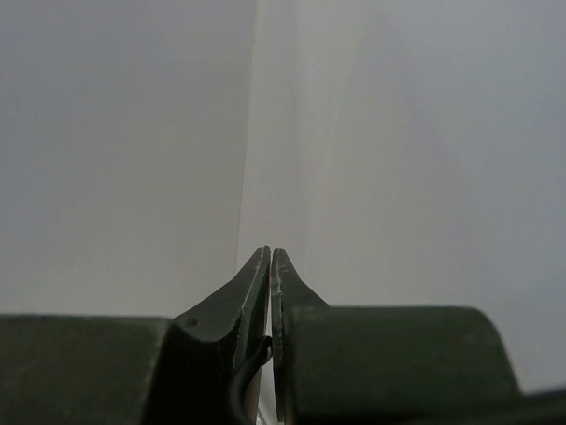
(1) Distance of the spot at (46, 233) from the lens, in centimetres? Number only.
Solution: 59.9
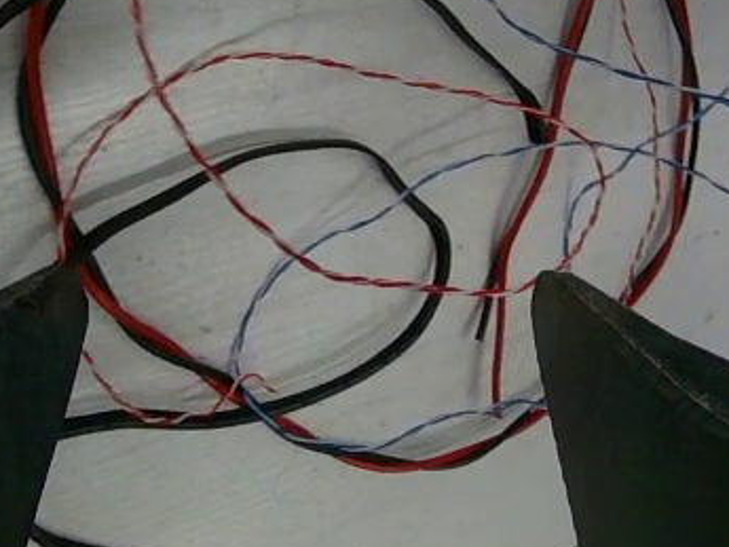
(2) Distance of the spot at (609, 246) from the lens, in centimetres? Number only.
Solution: 34.5
